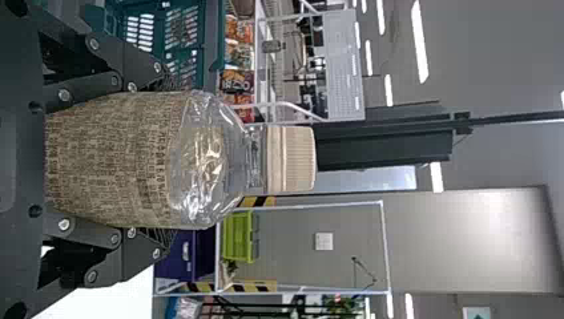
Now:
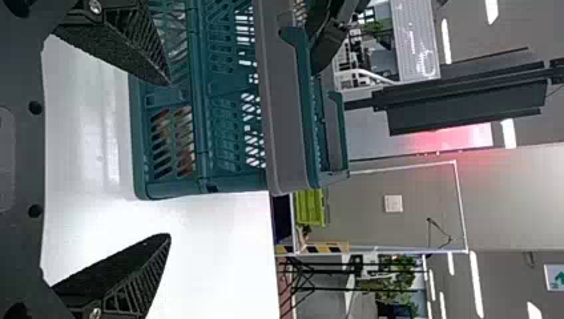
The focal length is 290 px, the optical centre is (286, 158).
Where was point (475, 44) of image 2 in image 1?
[411, 98]
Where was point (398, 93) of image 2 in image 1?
[325, 130]
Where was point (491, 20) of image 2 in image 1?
[422, 79]
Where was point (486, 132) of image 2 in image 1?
[410, 176]
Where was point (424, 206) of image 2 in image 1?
[353, 246]
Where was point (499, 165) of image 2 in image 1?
[421, 208]
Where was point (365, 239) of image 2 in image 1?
[292, 279]
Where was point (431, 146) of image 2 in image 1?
[362, 186]
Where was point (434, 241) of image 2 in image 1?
[359, 281]
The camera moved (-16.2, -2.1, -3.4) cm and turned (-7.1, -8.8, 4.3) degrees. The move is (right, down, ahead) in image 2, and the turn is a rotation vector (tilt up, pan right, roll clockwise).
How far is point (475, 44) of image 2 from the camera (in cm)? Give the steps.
Same point in image 1: (411, 98)
Lens distortion: small
Without the rotation = (411, 98) rotated by (7.1, 8.8, -4.3) degrees = (467, 40)
Disparity in x = 467 - 475 = -8 px, too small to triangulate
Depth ≈ 422.9 cm
